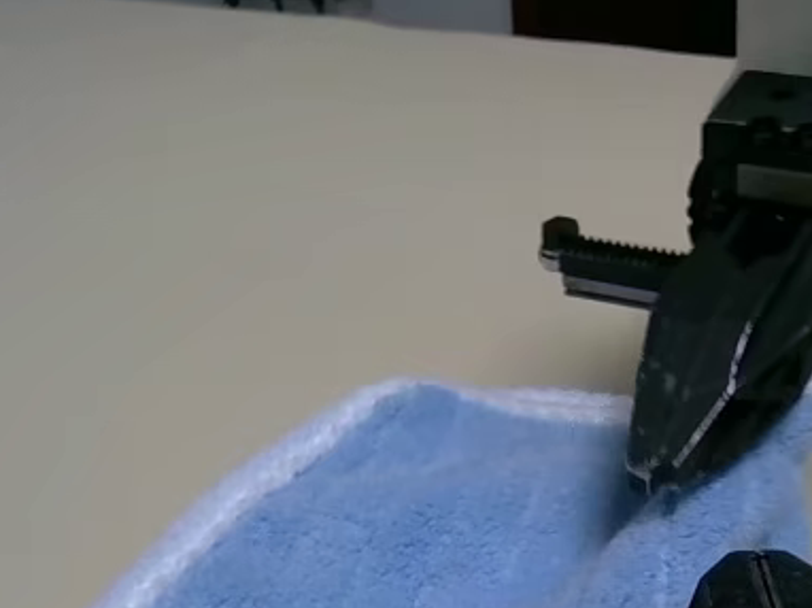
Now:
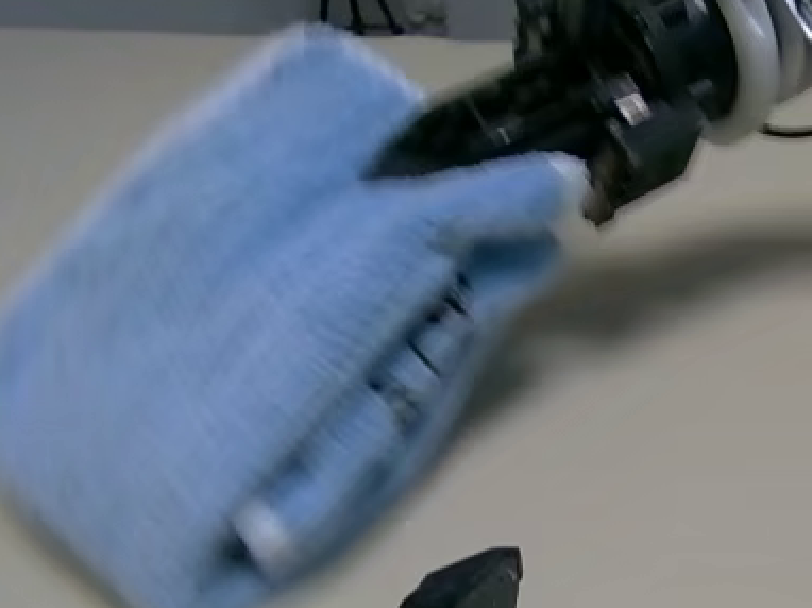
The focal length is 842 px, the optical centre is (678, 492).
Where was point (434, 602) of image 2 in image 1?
on the gripper
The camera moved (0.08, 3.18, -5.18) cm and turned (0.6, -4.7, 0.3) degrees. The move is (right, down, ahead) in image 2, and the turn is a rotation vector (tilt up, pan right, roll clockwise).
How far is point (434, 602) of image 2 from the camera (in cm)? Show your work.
Match in image 1: it moves with the camera, so can't triangulate
Estimated depth ≈ 9.9 cm
